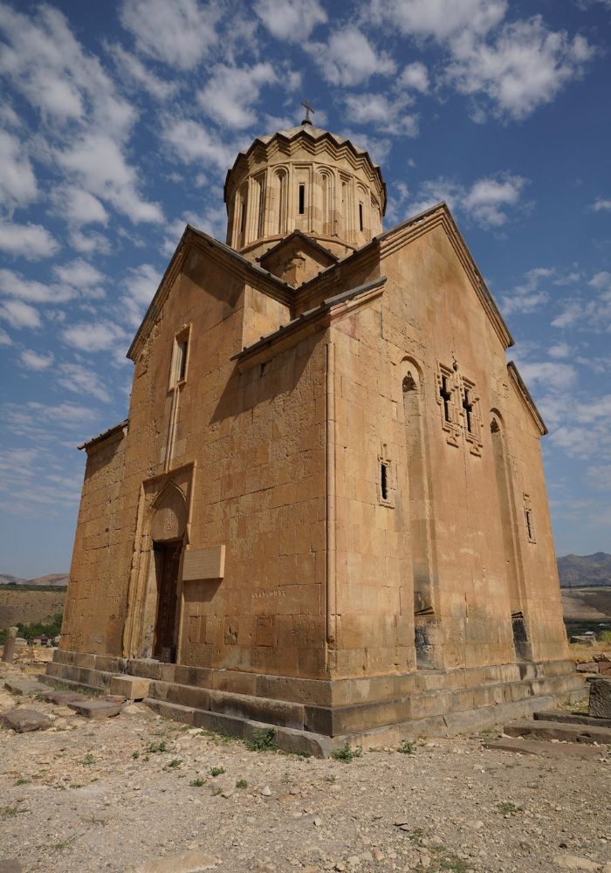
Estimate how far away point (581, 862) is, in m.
2.824
